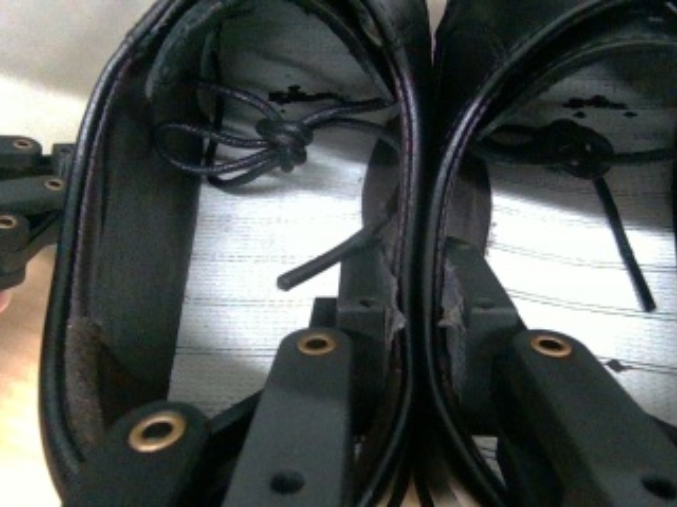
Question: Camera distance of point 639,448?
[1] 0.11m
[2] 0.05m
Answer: 2

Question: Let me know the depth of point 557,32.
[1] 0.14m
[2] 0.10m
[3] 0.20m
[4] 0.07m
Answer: 2

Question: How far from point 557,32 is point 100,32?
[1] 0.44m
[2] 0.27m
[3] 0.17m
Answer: 2

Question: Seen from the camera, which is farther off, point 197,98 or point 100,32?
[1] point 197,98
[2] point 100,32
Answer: 2

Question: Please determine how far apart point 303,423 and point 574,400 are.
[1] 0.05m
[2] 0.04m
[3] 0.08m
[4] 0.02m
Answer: 2

